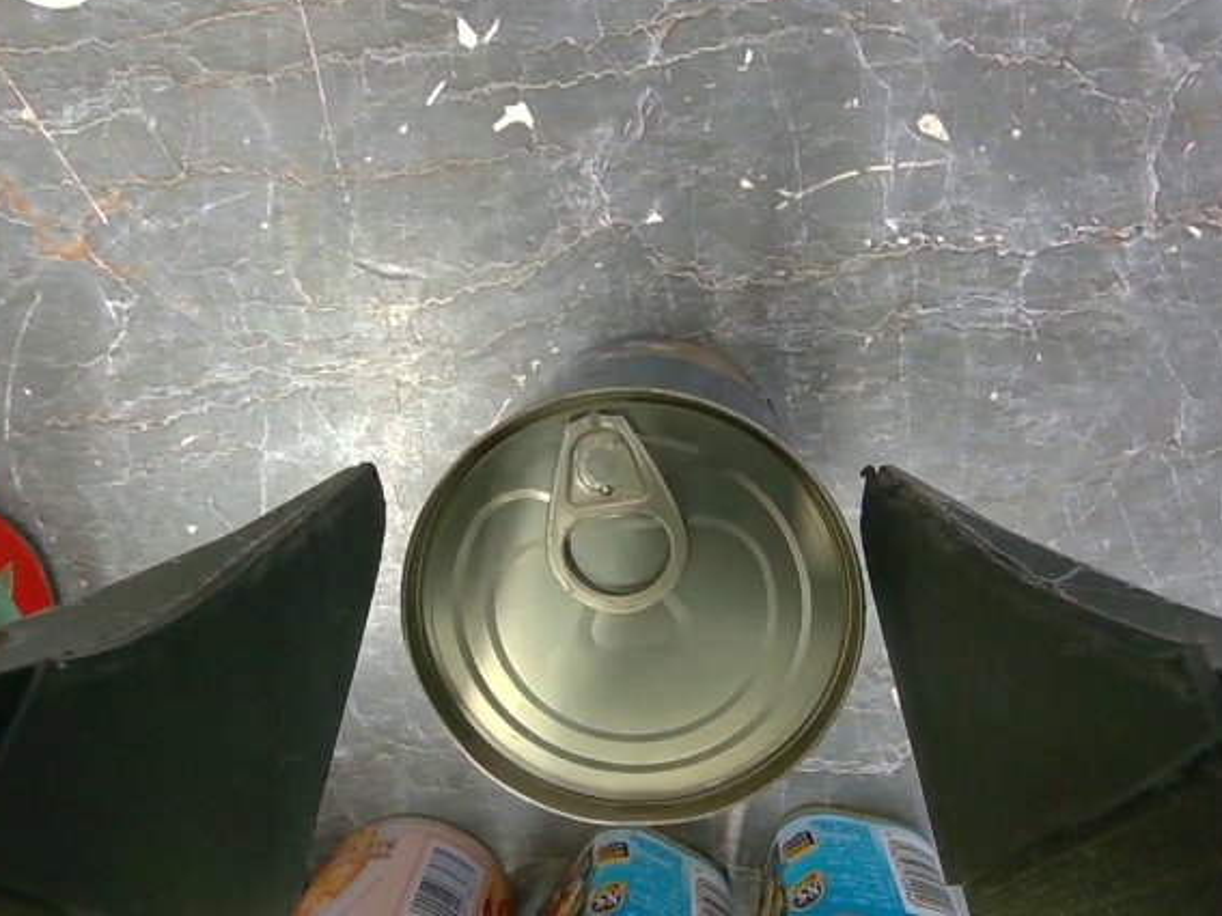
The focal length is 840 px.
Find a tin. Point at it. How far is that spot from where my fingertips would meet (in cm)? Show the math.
Where the fingertips would meet: at (618, 496), depth: about 14.9 cm
Tin: at (636, 598), depth: about 13.6 cm
Forward = object depth - fingertip depth = 13.6 - 14.9 = -1.3 cm
Right of the fingertips: about 0.3 cm
Down from the fingertips: about 1.5 cm
Distance = sqrt(forward^2 + right^2 + down^2) = sqrt((-1.3)^2 + 0.3^2 + 1.5^2) = 2.0 cm
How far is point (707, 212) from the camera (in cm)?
22.8
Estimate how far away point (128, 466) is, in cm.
24.9
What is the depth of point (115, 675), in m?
0.071
